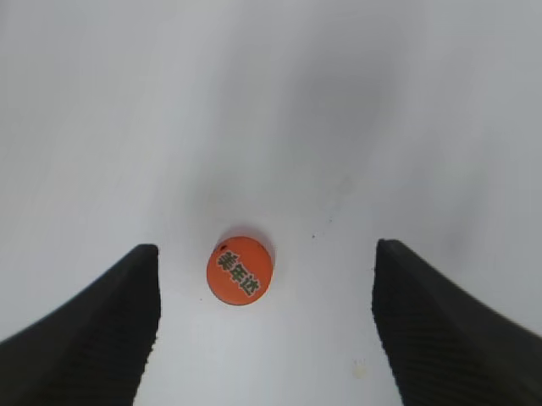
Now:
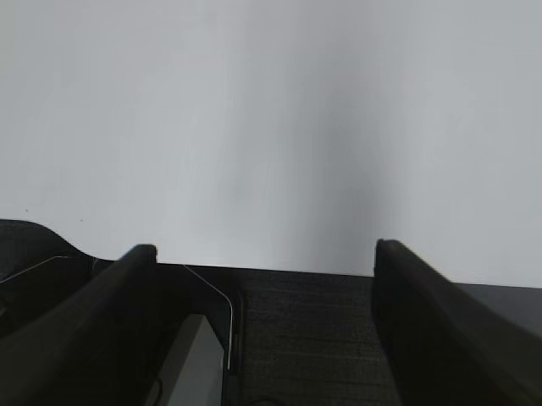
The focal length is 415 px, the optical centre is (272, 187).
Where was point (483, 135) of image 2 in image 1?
out of view
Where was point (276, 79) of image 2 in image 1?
out of view
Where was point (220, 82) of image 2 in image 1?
out of view
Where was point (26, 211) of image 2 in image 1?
out of view
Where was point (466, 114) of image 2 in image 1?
out of view
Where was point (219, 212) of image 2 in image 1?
out of view
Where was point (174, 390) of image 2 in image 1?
out of view
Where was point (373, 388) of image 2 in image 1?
out of view
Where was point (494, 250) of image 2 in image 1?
out of view
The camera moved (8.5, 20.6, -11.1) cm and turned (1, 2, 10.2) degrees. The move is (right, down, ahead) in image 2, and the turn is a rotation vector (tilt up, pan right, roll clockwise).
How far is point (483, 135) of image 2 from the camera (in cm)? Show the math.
In image 1: out of view, so can't triangulate
Depth ≈ 30.7 cm
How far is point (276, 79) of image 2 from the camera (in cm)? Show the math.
In image 1: out of view, so can't triangulate
Depth ≈ 30.1 cm
